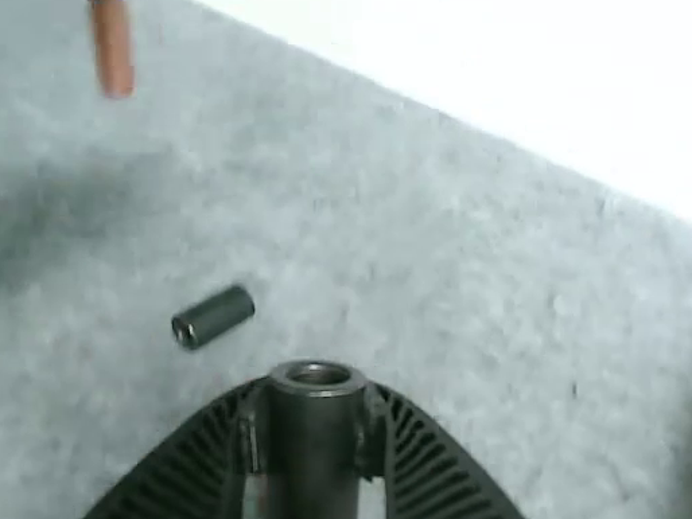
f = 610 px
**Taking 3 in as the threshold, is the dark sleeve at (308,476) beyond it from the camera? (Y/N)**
Y

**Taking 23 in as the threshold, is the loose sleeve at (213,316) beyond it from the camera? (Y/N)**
N

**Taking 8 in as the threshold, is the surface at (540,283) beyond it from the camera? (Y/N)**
Y

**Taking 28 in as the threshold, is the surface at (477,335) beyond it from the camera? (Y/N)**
N

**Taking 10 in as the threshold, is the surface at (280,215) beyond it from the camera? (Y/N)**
Y

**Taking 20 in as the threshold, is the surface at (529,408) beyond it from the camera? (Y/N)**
N

